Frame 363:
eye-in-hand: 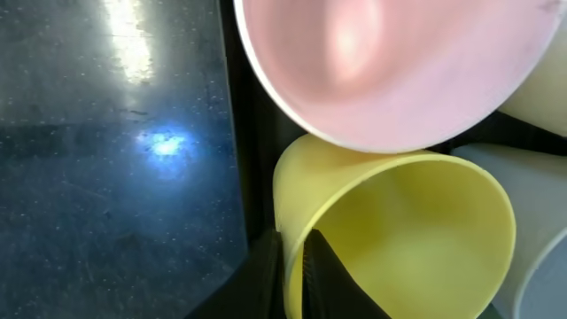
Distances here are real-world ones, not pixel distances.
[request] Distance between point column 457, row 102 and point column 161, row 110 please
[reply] They're about 13.0 cm apart.
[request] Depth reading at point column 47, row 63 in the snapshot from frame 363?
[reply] I'd estimate 13.7 cm.
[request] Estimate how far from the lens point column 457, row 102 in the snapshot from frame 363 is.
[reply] 8.1 cm, roughly.
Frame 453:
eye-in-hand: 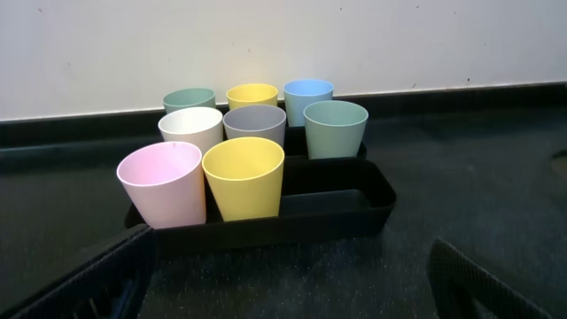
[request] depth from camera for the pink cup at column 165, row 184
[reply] The depth is 23.1 cm.
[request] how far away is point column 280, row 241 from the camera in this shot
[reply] That's 27.8 cm.
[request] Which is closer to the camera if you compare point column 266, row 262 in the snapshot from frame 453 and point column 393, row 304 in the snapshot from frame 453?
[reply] Point column 393, row 304 in the snapshot from frame 453 is nearer the lens.
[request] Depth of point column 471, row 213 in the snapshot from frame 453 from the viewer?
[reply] 31.1 cm from the camera.
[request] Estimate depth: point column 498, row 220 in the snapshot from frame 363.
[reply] 9.4 cm, roughly.
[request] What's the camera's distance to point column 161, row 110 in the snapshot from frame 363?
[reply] The camera is 14.9 cm from point column 161, row 110 in the snapshot from frame 363.
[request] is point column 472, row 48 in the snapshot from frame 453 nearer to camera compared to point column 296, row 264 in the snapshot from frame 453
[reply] No
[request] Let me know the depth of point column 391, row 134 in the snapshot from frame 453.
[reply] 47.1 cm, roughly.
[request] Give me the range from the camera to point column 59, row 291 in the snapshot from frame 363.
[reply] The depth is 17.2 cm.
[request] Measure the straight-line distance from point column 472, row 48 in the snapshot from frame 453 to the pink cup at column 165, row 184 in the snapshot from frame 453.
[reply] Just about 52.7 cm.
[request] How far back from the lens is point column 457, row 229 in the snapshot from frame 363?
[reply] Its depth is about 10.8 cm.
